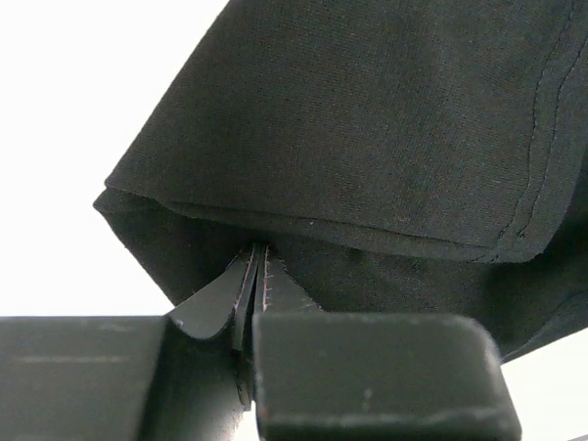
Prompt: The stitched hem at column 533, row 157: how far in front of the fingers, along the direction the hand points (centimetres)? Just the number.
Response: 2.6

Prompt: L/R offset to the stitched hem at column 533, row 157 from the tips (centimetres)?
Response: right 10.4

